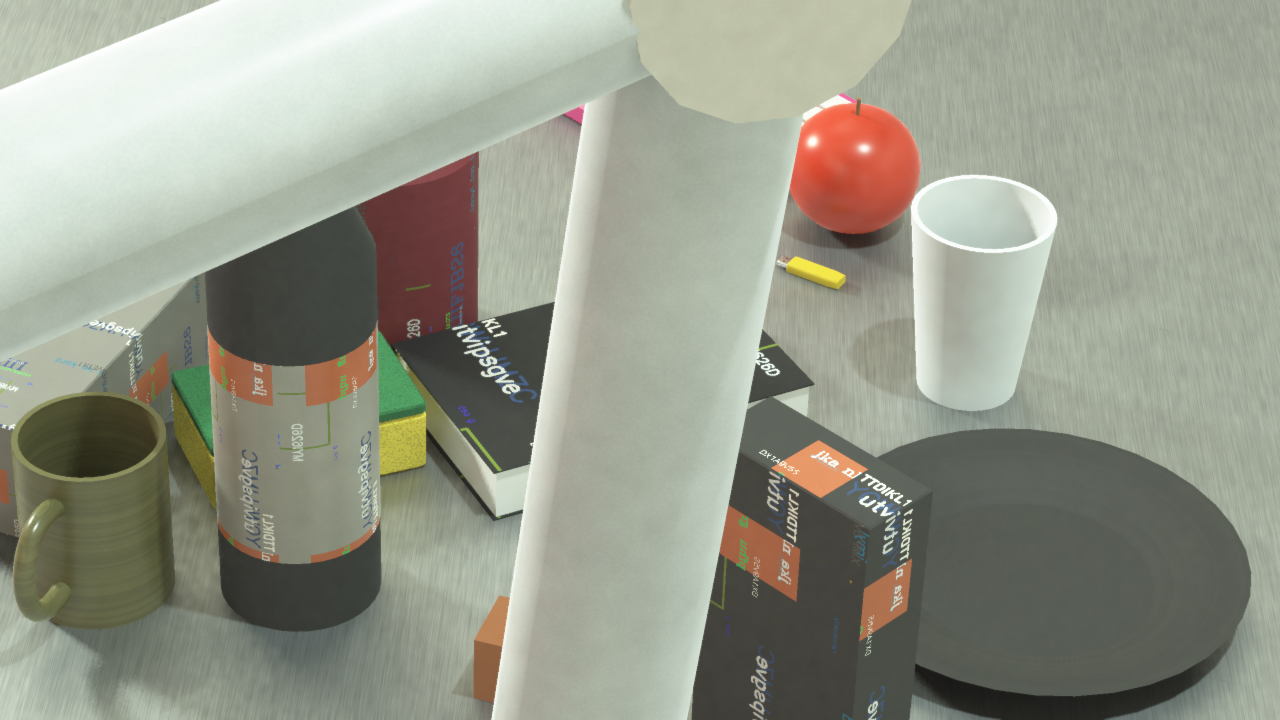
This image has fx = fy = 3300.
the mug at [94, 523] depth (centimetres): 150
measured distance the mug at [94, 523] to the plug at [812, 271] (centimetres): 47
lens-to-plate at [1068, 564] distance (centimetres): 159
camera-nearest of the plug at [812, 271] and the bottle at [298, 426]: bottle
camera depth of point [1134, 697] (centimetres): 151
